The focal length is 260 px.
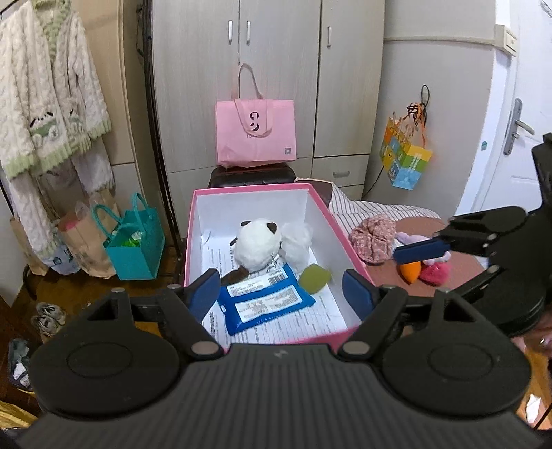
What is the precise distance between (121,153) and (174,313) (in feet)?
4.128

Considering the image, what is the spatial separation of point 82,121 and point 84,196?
1.357 ft

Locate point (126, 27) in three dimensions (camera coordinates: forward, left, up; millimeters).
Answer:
(770, 685, 831)

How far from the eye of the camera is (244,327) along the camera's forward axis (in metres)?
0.315

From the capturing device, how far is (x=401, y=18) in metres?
0.842

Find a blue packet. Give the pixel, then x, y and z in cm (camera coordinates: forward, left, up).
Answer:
(265, 300), at (34.3, 1.8, -12.0)

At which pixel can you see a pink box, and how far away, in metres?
(345, 238), 0.332 metres

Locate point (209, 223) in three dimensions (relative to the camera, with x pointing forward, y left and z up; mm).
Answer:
(452, 124, -18)

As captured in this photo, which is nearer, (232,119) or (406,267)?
(406,267)

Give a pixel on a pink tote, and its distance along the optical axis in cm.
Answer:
[255,133], 97.0 cm

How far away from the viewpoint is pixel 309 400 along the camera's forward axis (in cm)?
4.3

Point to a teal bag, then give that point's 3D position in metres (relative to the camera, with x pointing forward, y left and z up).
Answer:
(136,241), at (0.934, 0.580, -0.115)

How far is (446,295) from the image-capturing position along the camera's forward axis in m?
0.082

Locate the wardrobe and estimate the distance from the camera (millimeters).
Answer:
(276,51), 911 millimeters

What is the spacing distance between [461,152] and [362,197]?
82.9cm

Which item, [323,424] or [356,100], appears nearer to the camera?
[323,424]

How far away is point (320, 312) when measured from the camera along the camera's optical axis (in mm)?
351

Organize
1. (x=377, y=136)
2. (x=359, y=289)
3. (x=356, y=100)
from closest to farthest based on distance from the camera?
1. (x=359, y=289)
2. (x=356, y=100)
3. (x=377, y=136)

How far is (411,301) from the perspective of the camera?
9.0 cm

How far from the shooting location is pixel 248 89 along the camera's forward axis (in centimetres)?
97.4

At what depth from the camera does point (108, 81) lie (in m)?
0.845

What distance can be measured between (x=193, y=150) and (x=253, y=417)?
112.1 centimetres
